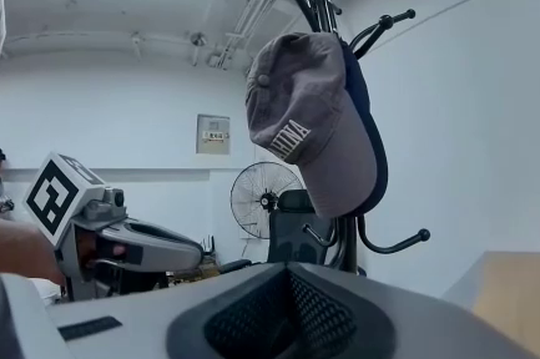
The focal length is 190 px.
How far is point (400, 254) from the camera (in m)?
1.061
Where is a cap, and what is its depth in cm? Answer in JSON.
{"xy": [304, 116], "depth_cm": 21.0}
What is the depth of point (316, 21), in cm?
30.2
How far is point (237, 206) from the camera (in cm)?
183.6
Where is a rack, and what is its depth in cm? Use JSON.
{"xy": [316, 3], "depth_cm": 32.9}
